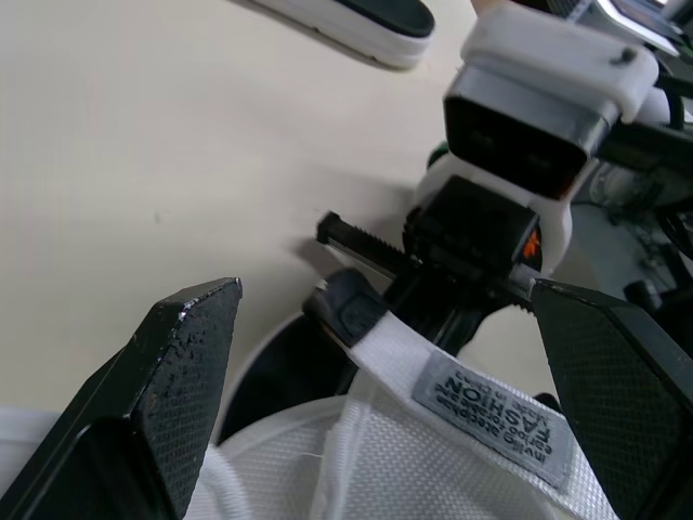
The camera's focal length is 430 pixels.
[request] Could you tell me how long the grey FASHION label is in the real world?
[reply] 4.1 centimeters
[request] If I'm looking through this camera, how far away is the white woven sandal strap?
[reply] 11.4 centimeters
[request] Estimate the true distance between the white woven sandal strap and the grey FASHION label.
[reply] 2.9 centimeters
